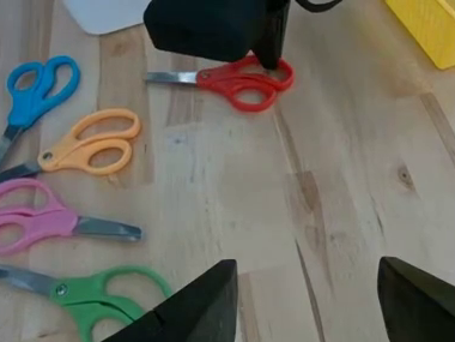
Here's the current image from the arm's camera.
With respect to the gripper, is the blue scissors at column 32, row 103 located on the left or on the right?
The blue scissors at column 32, row 103 is positioned to the gripper's left.
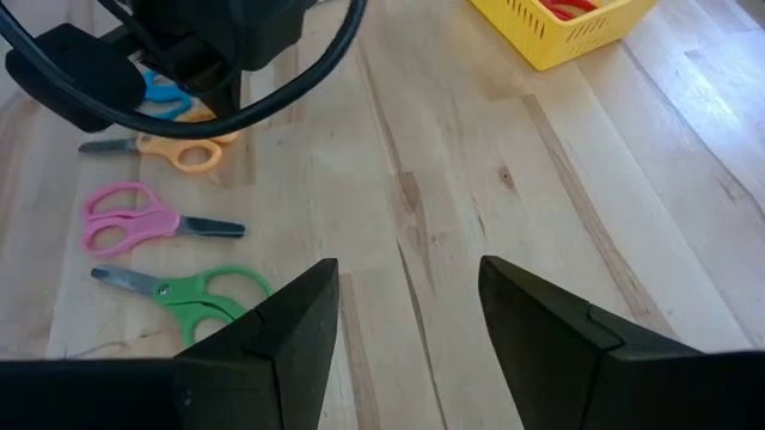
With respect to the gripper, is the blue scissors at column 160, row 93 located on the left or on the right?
The blue scissors at column 160, row 93 is positioned to the gripper's left.
